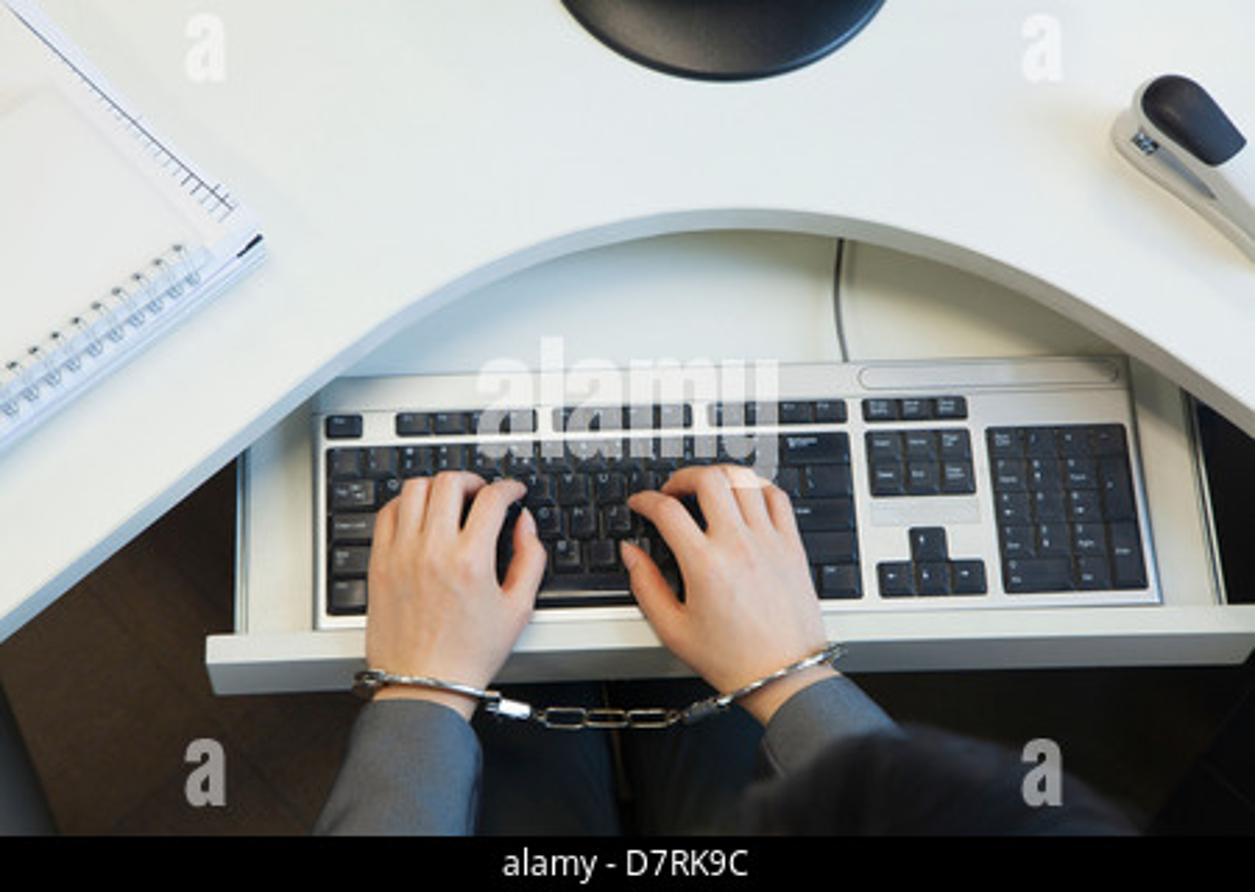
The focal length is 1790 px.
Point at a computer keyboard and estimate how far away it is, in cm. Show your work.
Position in the image: (815, 433)
Endpoints: (322, 458), (1142, 491)
Size in pixels = √((1142 − 322)² + (491 − 458)²) = 821 px
Real size ≈ 40.2 cm
Distance = focal length × real size / size in pixels = 1790 × 40.2 / 821 = 87.6 cm
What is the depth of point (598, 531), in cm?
86.7
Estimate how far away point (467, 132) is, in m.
0.840
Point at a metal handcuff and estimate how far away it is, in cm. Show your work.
Position in the image: (589, 717)
Endpoints: (355, 689), (840, 656)
Size in pixels = √((840 − 355)² + (689 − 656)²) = 486 px
Real size ≈ 27.3 cm
Distance = focal length × real size / size in pixels = 1790 × 27.3 / 486 = 100.5 cm
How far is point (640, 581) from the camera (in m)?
0.851
